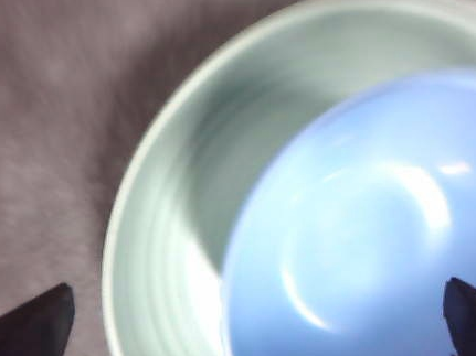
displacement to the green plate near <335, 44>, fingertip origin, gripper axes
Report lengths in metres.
Right by 0.026 metres / up by 0.051 metres / forward by 0.086 metres
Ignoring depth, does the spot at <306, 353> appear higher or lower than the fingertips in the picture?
Lower
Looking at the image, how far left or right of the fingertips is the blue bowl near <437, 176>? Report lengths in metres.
Right by 0.069 metres
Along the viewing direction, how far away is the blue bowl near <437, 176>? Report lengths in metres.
0.200 metres
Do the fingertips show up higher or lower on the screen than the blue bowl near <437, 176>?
Lower
